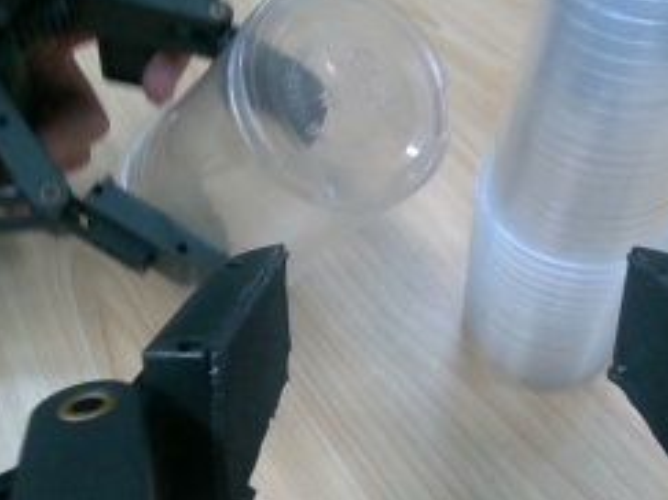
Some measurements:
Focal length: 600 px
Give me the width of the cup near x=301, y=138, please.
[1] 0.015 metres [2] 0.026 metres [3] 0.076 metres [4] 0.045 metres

4

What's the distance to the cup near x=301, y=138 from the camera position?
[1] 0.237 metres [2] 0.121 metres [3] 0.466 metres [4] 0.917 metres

2

